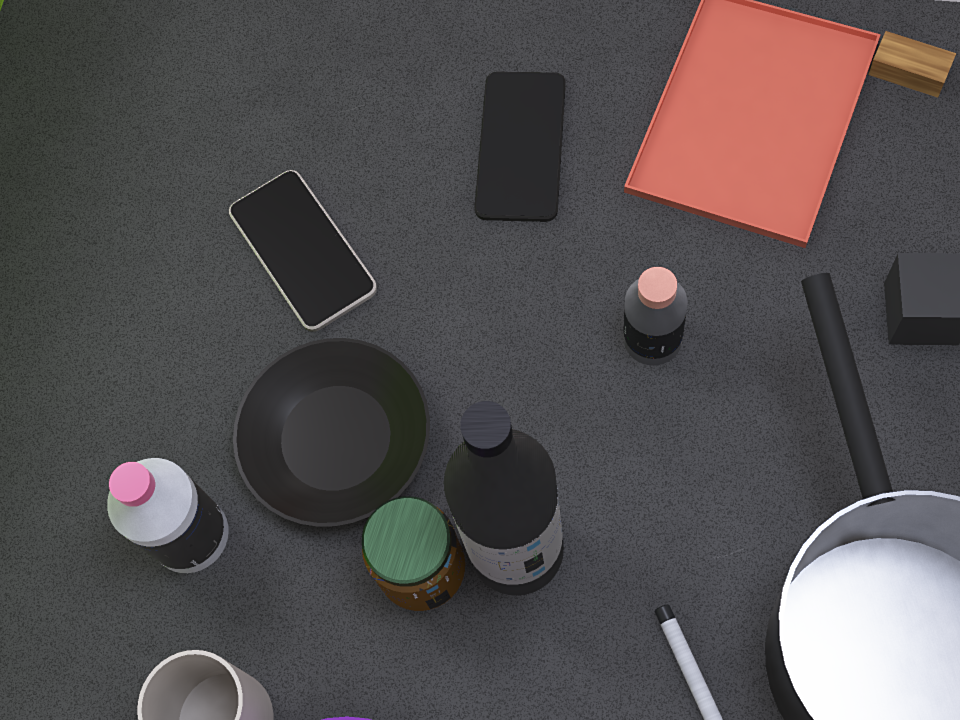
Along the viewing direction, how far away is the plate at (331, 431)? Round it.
~110 cm

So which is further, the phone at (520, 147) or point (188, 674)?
the phone at (520, 147)

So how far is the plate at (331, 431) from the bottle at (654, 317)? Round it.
~29 cm

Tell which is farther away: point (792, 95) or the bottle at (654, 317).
point (792, 95)

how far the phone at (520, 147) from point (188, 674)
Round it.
~54 cm

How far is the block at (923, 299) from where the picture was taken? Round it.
~104 cm

